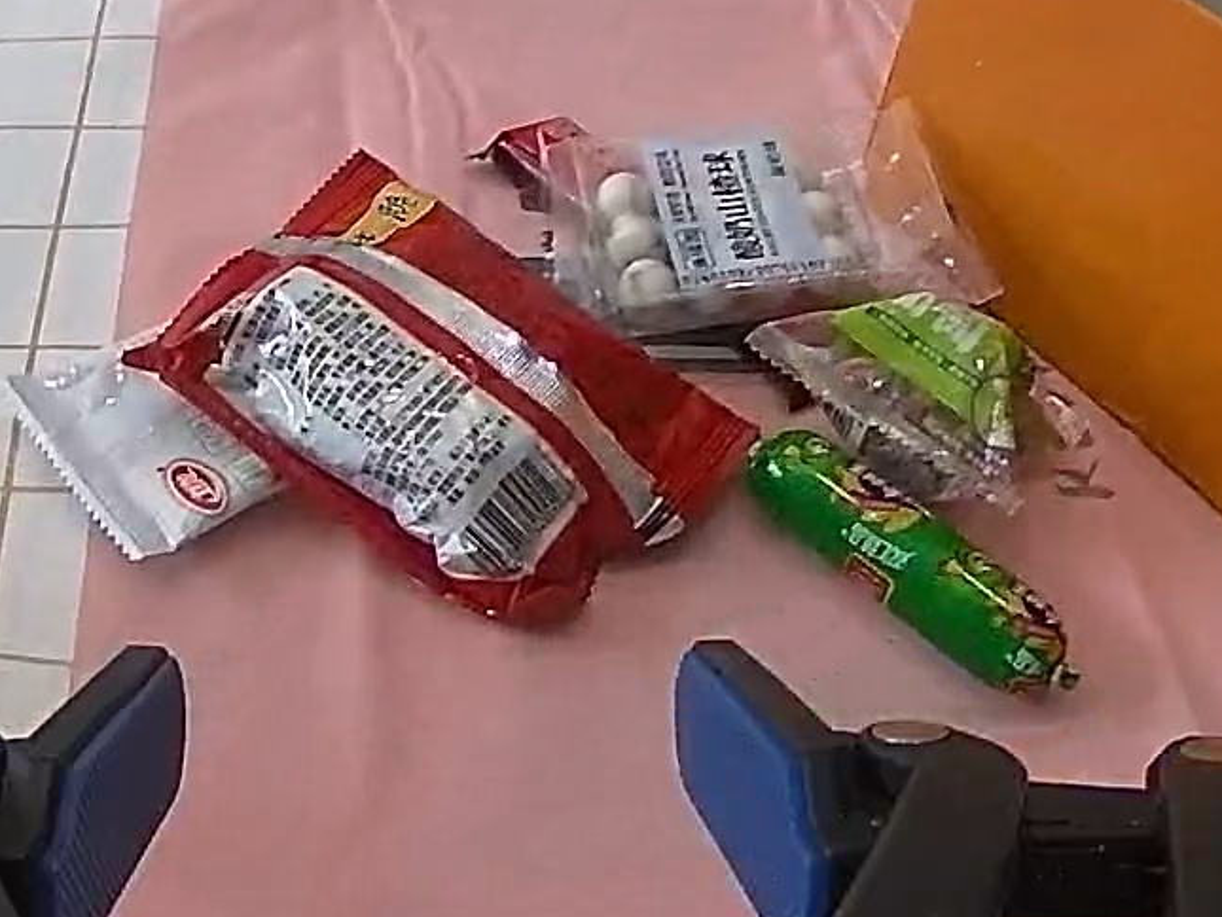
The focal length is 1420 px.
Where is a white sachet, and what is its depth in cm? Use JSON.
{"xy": [150, 467], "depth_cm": 30.9}
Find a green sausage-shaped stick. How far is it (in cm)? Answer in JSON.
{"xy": [917, 561], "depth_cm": 29.3}
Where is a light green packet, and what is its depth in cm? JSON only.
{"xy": [927, 381], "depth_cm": 30.9}
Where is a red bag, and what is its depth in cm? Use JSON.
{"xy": [453, 442], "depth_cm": 29.5}
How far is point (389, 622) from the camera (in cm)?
29.6
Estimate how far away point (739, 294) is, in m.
0.344
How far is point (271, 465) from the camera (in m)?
0.306
